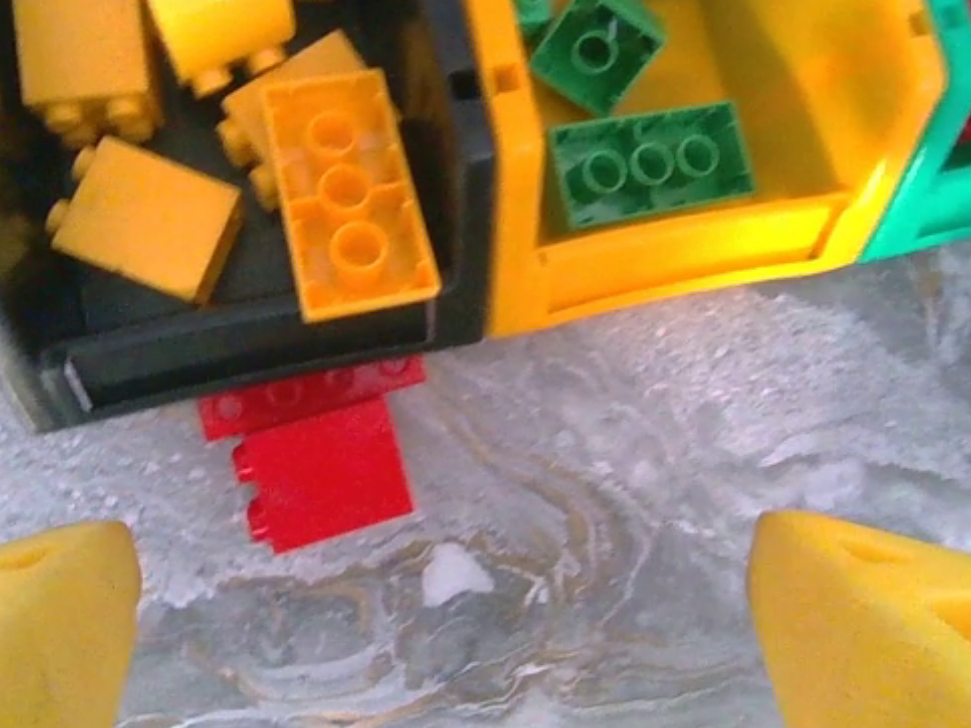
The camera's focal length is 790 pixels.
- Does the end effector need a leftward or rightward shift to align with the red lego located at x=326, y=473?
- left
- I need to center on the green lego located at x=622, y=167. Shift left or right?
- right
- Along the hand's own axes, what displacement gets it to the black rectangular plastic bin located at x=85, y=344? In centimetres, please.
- left by 8.4 cm, down by 2.7 cm, forward by 9.2 cm
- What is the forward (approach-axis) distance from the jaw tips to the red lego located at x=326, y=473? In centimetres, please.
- 9.4 cm
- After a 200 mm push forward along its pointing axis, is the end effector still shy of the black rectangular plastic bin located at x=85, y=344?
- no
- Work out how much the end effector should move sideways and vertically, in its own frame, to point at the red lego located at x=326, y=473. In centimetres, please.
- left by 2.9 cm, down by 6.7 cm
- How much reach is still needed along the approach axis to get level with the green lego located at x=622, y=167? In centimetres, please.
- 16.1 cm
